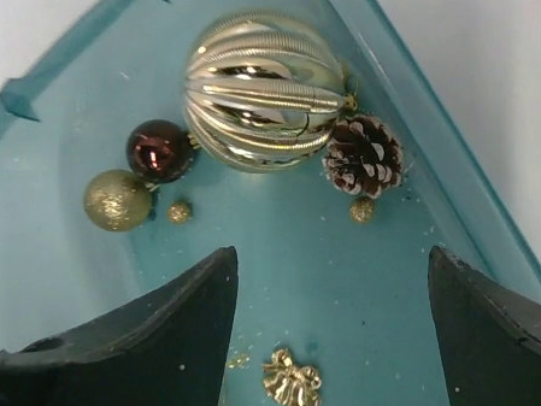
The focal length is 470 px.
(1) If the dark red ball @ column 159, row 151 and the silver ribbed ball @ column 266, row 99 swapped places, on which side of the silver ribbed ball @ column 266, row 99 would the dark red ball @ column 159, row 151 then be in the image, left or right?
Solution: Right.
(2) Approaching the dark red ball @ column 159, row 151 to sweep it apart from the silver ribbed ball @ column 266, row 99: come at it from the right or left, in camera terms?
Solution: Right.
